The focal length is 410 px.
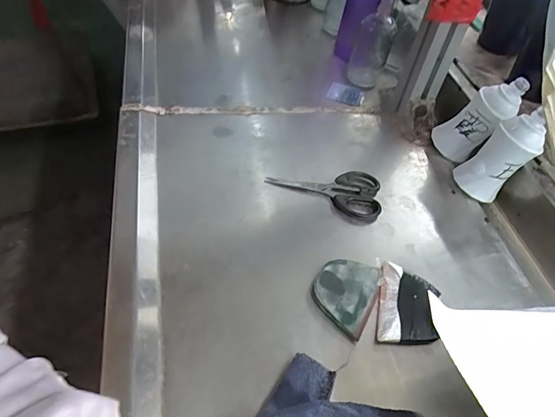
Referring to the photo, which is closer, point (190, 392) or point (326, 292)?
point (190, 392)

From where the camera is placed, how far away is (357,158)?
1.848 feet

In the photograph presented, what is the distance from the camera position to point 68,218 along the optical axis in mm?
1142

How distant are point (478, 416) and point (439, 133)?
1.191 feet

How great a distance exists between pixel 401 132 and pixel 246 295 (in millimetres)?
345

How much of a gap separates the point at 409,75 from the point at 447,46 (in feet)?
0.20

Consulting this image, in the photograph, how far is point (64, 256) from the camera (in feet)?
3.46

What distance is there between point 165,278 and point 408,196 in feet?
0.99

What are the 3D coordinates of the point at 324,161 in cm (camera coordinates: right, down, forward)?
(6.0, -6.1, 53.7)

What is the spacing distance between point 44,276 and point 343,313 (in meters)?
0.92

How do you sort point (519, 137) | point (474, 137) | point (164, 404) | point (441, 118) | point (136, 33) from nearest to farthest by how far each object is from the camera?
1. point (164, 404)
2. point (519, 137)
3. point (474, 137)
4. point (441, 118)
5. point (136, 33)

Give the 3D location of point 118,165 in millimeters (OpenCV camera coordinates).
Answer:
(-179, -48, 468)

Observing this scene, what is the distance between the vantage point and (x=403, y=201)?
0.50 m

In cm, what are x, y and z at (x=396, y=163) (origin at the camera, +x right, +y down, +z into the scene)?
(16.3, -6.1, 56.5)

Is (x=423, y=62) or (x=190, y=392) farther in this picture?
(x=423, y=62)

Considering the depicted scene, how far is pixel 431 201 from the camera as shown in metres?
0.51

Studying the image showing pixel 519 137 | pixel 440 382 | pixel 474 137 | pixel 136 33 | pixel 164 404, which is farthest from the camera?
pixel 136 33

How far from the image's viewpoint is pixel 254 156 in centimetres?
51.8

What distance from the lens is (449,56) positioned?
21.15 inches

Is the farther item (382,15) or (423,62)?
(382,15)

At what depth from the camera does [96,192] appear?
1.22m

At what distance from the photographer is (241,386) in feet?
1.07

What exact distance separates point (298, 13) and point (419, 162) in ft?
1.44
